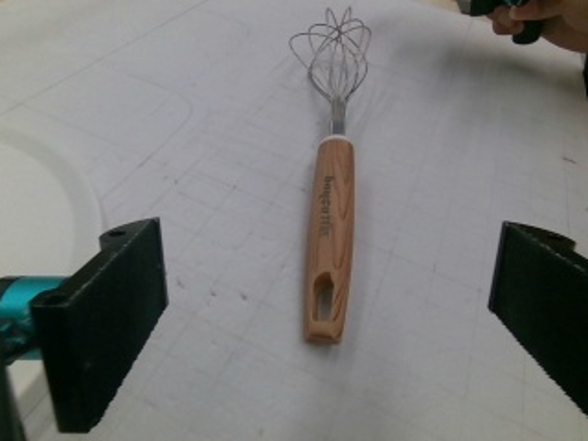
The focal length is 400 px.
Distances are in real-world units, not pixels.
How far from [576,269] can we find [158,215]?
0.184 metres

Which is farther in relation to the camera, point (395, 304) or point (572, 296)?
point (395, 304)

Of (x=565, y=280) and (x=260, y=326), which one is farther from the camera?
(x=260, y=326)

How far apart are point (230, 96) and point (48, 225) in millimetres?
165

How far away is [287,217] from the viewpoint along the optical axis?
224 mm

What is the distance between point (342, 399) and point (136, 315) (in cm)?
10.6

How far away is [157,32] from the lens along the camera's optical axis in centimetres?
35.4

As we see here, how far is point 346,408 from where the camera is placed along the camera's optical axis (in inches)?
6.20

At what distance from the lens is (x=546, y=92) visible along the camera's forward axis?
1.240 ft

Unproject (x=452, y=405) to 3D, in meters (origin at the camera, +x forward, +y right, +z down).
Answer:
(0.165, 0.066, 0.076)

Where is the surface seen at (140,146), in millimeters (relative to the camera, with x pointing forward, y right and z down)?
(247, -96, -46)

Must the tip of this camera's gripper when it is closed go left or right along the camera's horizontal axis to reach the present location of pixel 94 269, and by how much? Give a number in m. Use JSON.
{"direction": "left", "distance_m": 0.045}

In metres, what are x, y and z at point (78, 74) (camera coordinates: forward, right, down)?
(0.292, -0.160, -0.108)

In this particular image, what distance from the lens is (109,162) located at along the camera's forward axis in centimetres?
23.3

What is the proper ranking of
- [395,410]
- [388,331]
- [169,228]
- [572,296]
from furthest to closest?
[169,228], [388,331], [395,410], [572,296]

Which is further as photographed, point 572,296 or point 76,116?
point 76,116

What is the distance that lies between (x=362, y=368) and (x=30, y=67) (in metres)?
0.309

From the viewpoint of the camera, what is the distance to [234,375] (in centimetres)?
16.0

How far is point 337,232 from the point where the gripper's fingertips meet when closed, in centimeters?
8.2

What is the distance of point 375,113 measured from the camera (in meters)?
0.312

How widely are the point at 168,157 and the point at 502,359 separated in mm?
210

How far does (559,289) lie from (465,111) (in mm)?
288

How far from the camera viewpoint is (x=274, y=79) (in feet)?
1.065

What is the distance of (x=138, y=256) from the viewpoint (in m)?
0.086

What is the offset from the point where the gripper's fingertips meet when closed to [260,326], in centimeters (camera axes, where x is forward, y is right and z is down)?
(6.3, -2.3, 3.9)

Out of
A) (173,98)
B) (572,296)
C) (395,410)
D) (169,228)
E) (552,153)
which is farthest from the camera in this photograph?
(552,153)

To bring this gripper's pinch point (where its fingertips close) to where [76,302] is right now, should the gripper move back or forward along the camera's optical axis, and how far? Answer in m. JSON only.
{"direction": "back", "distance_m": 0.050}
